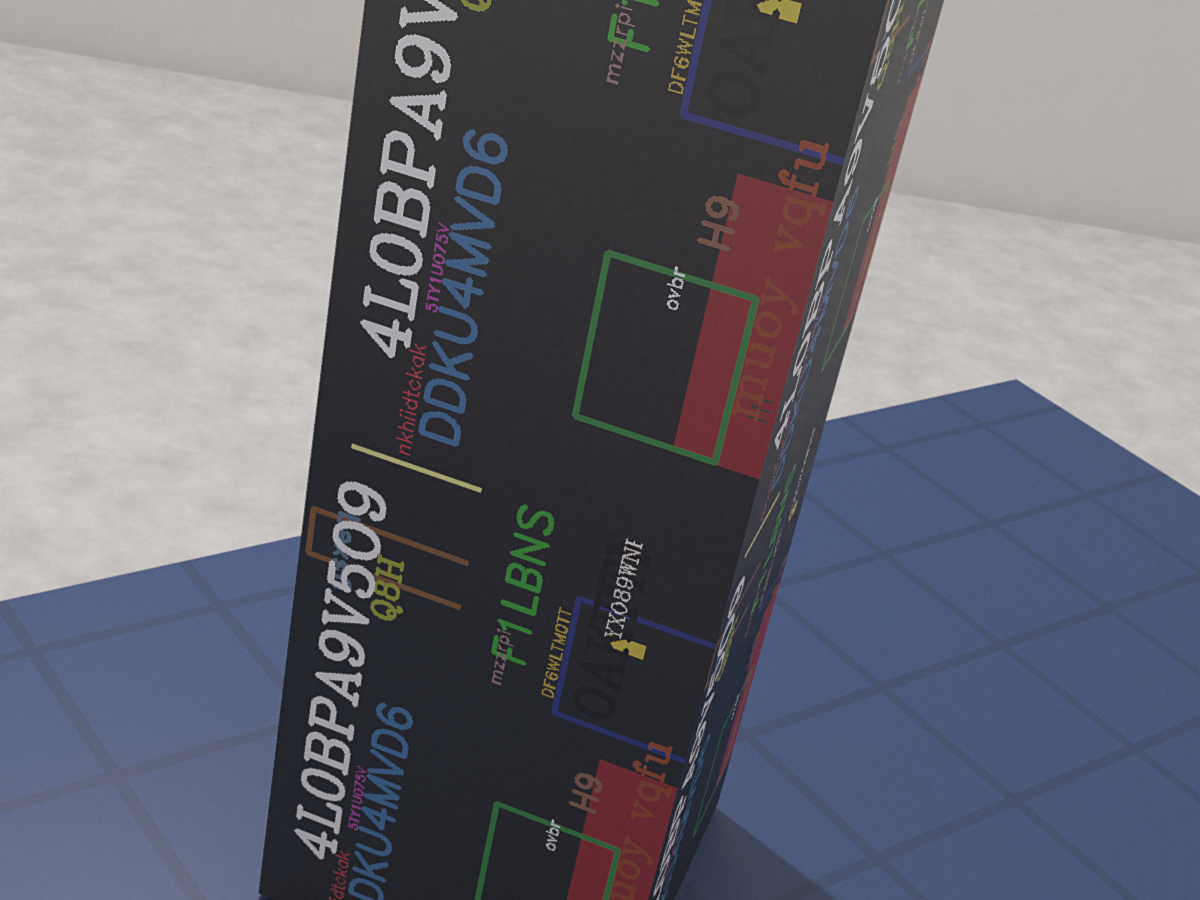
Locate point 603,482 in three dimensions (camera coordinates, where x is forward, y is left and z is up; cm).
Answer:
(25.8, -0.1, -0.5)

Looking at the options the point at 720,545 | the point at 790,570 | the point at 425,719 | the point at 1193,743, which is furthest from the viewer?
the point at 790,570

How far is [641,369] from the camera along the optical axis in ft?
0.813

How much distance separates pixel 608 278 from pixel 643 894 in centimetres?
10.6

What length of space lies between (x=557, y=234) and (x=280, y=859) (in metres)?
0.132

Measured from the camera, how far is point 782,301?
0.237 meters

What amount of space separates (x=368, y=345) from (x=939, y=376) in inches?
91.03

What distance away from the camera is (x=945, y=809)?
0.375m

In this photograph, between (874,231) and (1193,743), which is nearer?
(874,231)

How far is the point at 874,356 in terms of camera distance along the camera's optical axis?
2.532 meters

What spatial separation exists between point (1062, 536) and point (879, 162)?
0.245 meters

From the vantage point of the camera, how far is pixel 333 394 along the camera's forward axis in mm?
267

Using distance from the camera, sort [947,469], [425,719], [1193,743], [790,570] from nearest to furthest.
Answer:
1. [425,719]
2. [1193,743]
3. [790,570]
4. [947,469]

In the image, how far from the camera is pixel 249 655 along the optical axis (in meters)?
0.377

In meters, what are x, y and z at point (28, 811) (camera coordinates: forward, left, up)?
(0.326, 0.105, -0.066)

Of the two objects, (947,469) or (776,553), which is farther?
(947,469)

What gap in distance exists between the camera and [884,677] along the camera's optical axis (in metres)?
0.412

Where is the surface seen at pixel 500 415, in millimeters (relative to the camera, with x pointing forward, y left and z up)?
(259, 14, 5)

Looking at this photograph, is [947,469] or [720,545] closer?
[720,545]

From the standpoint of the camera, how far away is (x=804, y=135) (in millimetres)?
226

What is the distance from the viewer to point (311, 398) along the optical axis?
213.4 centimetres

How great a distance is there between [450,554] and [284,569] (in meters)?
0.143

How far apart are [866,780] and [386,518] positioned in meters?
0.151
